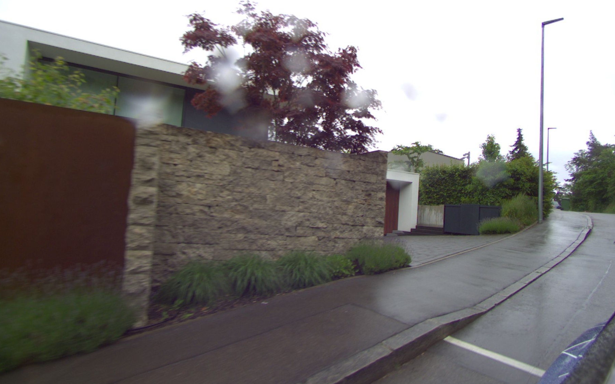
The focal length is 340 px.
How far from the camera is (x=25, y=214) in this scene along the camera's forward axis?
9.61ft

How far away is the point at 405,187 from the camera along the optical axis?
1673 centimetres

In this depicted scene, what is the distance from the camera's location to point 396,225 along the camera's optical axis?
16.7 metres

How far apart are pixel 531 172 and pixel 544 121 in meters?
2.18

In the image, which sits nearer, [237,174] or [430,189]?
[237,174]

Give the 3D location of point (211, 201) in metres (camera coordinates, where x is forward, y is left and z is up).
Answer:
(4.91, 1.41, -0.13)

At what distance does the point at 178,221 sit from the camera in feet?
15.5

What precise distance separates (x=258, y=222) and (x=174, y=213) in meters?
1.22

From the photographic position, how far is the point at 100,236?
315cm

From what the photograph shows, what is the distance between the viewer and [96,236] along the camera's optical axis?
3147mm

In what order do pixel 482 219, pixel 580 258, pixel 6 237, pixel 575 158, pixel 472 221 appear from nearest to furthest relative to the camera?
pixel 6 237
pixel 580 258
pixel 482 219
pixel 472 221
pixel 575 158

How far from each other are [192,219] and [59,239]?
6.06ft

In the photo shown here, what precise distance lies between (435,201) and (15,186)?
57.1 ft

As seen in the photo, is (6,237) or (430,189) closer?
(6,237)

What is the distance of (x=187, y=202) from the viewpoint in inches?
188

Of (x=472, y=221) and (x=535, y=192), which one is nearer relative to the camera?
(x=472, y=221)

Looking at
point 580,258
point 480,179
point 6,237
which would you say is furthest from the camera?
point 480,179

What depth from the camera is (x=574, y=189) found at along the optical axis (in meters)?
69.8

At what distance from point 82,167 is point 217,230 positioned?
2.12m

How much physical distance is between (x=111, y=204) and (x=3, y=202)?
0.81m

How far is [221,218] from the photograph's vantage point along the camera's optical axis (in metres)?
4.97

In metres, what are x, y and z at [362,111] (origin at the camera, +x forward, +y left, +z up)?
(6.24, -1.01, 1.44)

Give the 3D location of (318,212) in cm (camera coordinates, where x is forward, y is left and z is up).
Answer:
(567, -19, -33)
